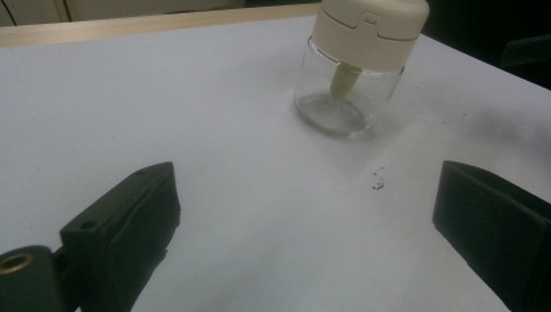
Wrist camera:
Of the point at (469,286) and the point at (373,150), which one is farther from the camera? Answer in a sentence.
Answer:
The more distant is the point at (373,150).
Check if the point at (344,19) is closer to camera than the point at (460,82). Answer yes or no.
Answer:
yes
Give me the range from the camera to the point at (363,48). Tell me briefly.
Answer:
About 20.2 cm.
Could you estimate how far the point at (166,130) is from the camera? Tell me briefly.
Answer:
Depth: 22.7 cm.
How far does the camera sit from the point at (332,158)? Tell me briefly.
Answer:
24.3 cm or so.
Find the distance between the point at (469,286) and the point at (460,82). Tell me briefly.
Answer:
Roughly 33.3 cm.
